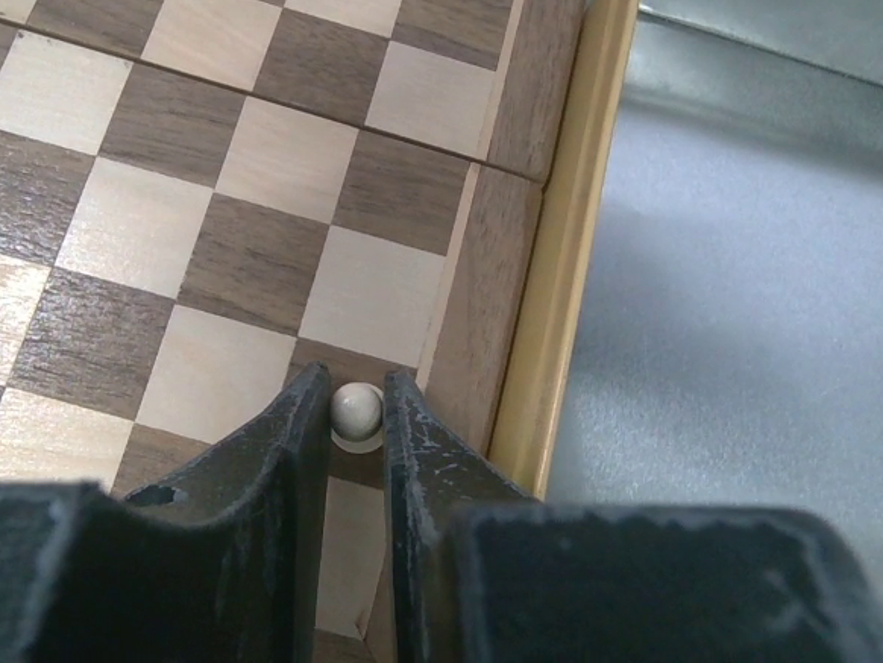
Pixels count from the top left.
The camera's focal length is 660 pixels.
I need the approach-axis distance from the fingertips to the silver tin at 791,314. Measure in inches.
1.7
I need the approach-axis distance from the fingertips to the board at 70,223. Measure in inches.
1.3
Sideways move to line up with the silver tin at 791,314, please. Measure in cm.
right: 13.0
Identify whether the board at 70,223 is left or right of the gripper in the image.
left
